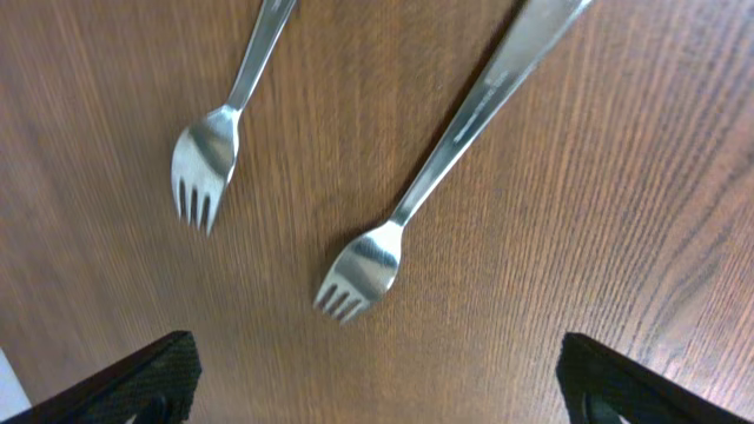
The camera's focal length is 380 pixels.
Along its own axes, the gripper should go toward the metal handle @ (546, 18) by 6.0 cm to the right and 7.7 cm up.
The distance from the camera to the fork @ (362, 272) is 17.9 cm.
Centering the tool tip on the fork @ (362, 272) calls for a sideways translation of 0.6 cm to the left.
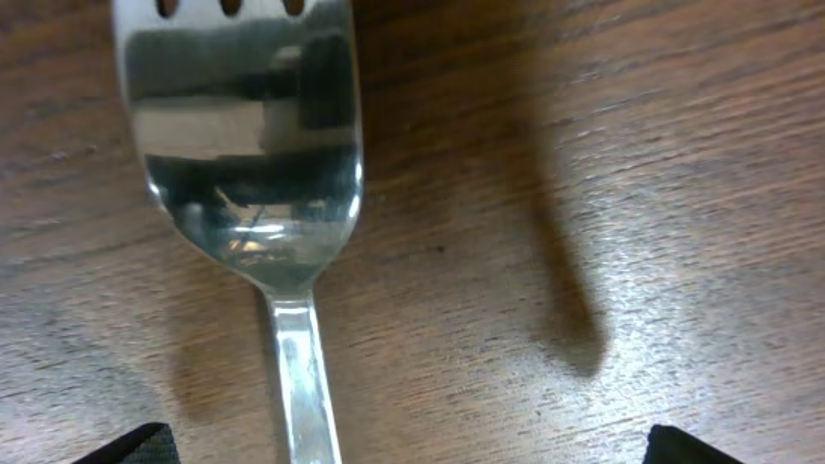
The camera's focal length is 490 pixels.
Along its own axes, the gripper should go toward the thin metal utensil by 2.1 cm to the left and 6.6 cm up.
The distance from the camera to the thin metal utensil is 6.2 cm.
